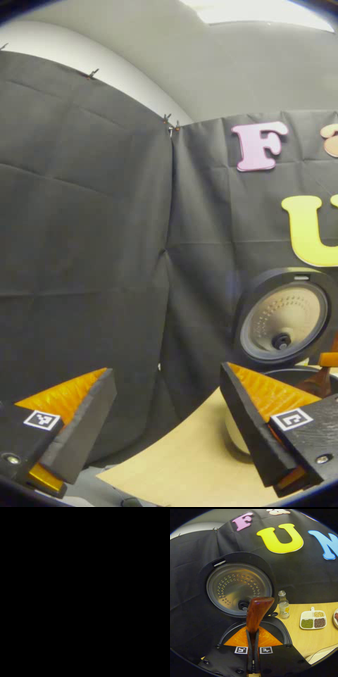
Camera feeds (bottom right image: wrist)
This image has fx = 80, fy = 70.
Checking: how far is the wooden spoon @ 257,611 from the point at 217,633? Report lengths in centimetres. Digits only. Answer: 88.6
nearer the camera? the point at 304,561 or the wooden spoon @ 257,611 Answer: wooden spoon @ 257,611
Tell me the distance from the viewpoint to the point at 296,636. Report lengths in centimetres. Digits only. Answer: 26.7
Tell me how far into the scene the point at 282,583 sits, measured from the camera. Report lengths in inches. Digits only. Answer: 22.8
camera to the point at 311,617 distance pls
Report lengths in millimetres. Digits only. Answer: 332
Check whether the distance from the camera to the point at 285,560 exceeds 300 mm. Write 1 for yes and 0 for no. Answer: 1
